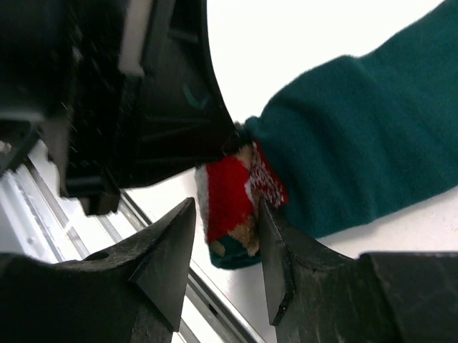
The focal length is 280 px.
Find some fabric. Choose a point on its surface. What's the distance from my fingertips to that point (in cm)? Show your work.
Where the fingertips would meet: pixel (224, 205), depth: about 14.9 cm
Fabric: pixel (356, 137), depth: about 13.4 cm
Ahead = object depth - fingertip depth = 13.4 - 14.9 = -1.5 cm
Right of the fingertips: about 6.4 cm
Down from the fingertips: about -3.4 cm
Distance = sqrt(ahead^2 + right^2 + down^2) = sqrt((-1.5)^2 + 6.4^2 + (-3.4)^2) = 7.4 cm
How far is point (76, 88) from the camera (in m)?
0.069
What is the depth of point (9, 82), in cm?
6.8
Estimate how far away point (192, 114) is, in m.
0.125
